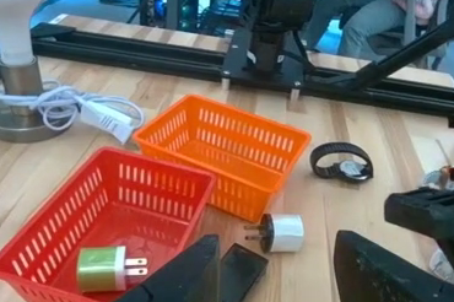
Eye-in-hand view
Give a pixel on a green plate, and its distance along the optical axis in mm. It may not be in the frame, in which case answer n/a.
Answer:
n/a
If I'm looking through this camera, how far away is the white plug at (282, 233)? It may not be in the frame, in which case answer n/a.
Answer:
352 millimeters
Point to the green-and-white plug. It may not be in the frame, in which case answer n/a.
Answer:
(102, 268)
